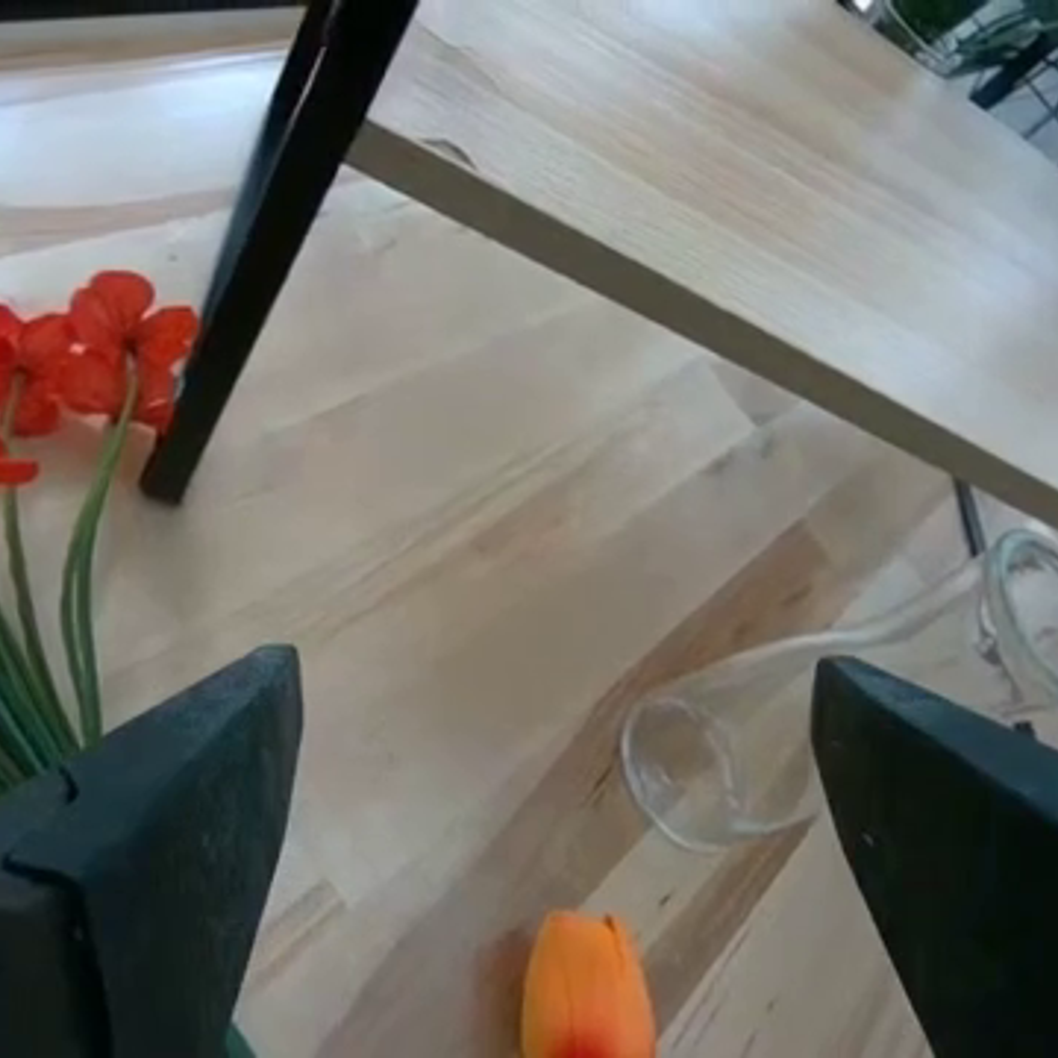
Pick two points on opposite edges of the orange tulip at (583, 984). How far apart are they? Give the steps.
Physical size ~ 3.2 cm
Endpoints: (527, 984), (645, 984)
Size in pixels = 645 - 527 = 118 px
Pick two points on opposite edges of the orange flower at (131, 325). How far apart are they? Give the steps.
Physical size ~ 4.2 cm
Endpoints: (109, 416), (143, 276)
Size in pixels = sqrt((143 - 109)**2 + (416 - 276)**2) = 144 px
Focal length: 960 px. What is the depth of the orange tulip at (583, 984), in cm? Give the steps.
Distance from the camera = focal length * physical size / size in pixels = 960 * 3.2 / 118 = 26.0 cm
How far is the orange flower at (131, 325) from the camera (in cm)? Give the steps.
Distance from the camera = focal length * physical size / size in pixels = 960 * 4.2 / 144 = 28.0 cm
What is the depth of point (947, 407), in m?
0.24
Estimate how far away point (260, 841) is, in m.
0.09
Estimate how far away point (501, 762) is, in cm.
30.4
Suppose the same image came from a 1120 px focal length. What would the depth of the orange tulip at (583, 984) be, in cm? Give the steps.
Distance from the camera = focal length * physical size / size in pixels = 1120 * 3.2 / 118 = 30.4 cm
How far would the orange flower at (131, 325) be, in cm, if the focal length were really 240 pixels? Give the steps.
Distance from the camera = focal length * physical size / size in pixels = 240 * 4.2 / 144 = 7.0 cm
